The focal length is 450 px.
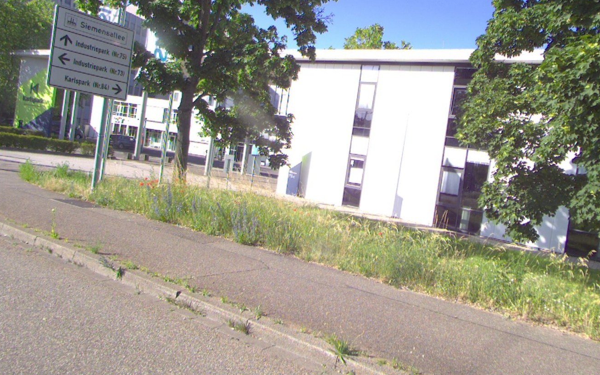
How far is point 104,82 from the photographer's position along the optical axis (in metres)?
11.9

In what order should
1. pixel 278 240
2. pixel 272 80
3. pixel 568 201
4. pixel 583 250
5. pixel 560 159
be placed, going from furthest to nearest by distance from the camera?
pixel 583 250
pixel 272 80
pixel 560 159
pixel 568 201
pixel 278 240

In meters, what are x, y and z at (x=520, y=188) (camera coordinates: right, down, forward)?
(4.57, 0.02, 8.91)

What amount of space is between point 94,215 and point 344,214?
1320 centimetres

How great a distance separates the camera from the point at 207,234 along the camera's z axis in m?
8.60

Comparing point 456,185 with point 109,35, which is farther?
point 456,185

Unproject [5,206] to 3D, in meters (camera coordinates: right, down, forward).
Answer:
(-5.36, 0.33, 9.09)

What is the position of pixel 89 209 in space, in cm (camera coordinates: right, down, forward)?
(-438, 43, 1019)

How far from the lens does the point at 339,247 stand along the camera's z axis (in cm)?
842

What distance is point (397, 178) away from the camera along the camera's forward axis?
22861 millimetres

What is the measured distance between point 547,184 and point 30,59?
52.8 metres

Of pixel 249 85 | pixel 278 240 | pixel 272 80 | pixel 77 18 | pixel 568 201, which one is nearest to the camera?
pixel 278 240

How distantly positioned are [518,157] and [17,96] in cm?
5363

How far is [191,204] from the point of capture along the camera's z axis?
30.7ft

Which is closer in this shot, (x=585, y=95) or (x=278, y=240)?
(x=585, y=95)

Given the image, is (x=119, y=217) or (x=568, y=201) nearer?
(x=568, y=201)

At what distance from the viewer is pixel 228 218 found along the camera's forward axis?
8910 mm

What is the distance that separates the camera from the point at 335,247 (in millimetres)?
7829

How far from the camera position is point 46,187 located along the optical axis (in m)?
12.8

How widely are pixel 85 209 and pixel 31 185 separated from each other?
453cm

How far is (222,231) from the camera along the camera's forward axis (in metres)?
8.66

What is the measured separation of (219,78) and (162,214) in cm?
680

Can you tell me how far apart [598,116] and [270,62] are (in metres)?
8.93
